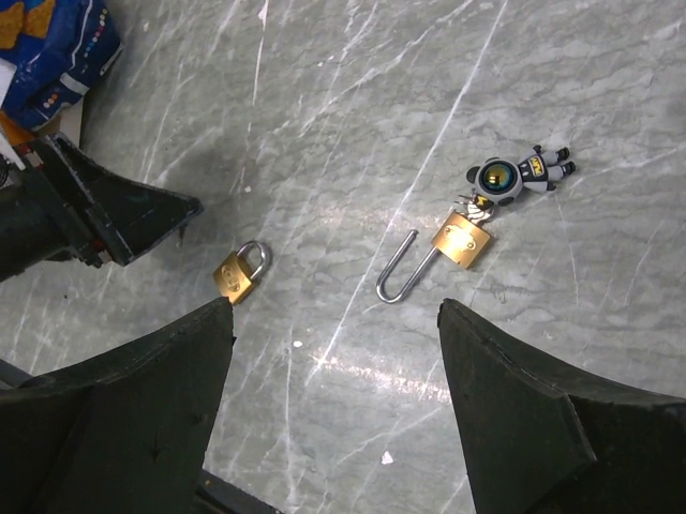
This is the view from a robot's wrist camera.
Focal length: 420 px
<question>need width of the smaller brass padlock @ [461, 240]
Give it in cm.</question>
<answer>2.9</answer>
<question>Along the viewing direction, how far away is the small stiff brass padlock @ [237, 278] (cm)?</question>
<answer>35.5</answer>
